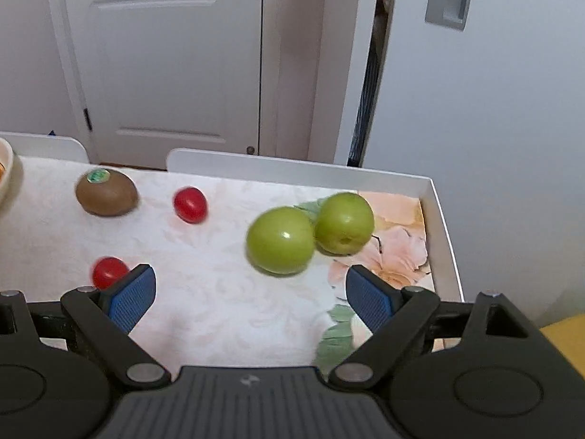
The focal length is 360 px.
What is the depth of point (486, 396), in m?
0.043
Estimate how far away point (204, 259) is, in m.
0.291
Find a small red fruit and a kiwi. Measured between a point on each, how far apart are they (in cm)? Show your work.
Small red fruit: at (191, 208), depth ≈ 31.1 cm
Kiwi: at (104, 190), depth ≈ 30.8 cm
Offset across the image ≈ 8.3 cm
Depth offset = 31.1 - 30.8 = 0.3 cm
Total distance = √(offset across the image² + depth offset²) = √(8.3² + 0.3²) = 8.3 cm
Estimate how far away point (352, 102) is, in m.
0.357
